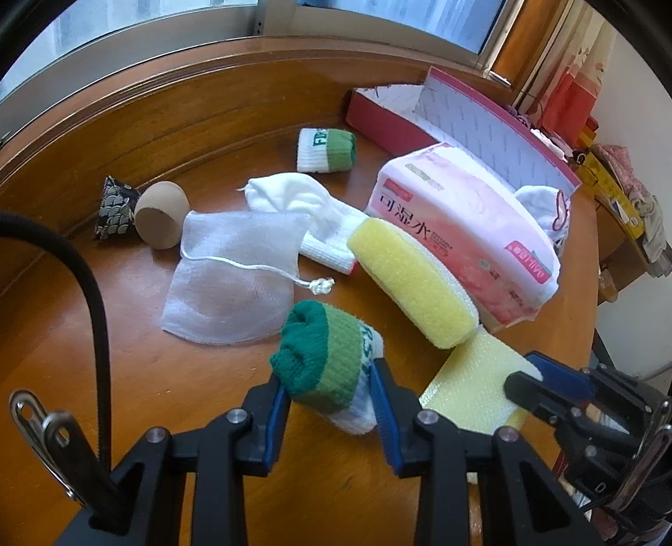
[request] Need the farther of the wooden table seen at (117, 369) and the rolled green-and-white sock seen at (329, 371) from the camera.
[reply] The wooden table
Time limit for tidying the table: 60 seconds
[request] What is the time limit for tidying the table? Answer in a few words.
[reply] 60 seconds
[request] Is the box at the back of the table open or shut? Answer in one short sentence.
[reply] The box is open.
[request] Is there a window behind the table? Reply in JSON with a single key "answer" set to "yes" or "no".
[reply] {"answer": "yes"}
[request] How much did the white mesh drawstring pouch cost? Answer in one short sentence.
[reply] I can't tell the pouch's price from the photo.
